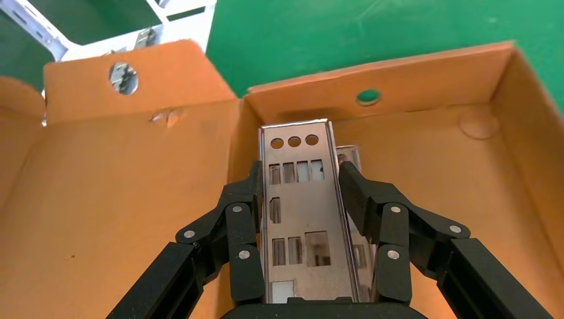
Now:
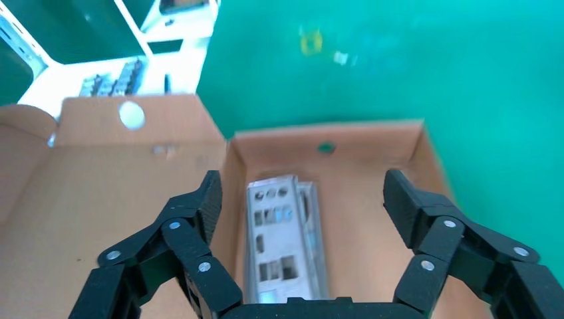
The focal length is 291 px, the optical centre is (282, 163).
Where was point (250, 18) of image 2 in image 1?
out of view
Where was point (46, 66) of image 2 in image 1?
[65, 49]
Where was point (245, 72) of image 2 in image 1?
[261, 20]
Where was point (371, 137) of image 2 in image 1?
[431, 75]
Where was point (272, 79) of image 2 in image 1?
[294, 24]
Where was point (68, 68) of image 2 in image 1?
[86, 48]
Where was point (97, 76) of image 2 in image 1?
[112, 51]
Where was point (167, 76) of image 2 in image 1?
hidden
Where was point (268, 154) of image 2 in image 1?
[292, 111]
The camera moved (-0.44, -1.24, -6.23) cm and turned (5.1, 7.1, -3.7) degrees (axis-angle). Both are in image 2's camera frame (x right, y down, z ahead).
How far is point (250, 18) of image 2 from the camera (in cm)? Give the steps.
Same point in image 1: out of view, so can't triangulate
Depth ≈ 50.3 cm
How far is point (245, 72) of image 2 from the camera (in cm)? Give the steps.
Same point in image 1: (261, 20)
Lens distortion: small
Corrected for the turn = (261, 20) rotated by (-5.1, -7.1, 3.7) degrees = (234, 47)
Parallax in y = 47 - 72 = -25 px
Pixels from centre = 47 - 163 = -116 px
Depth = (focal length × move down - pixels from centre × move ahead) / parallax = (291 × (-1.24) - (-116) × (-6.23)) / (-25) = (-360.84 - 722.68) / (-25) = -1083.52 / (-25) = 43.3 cm
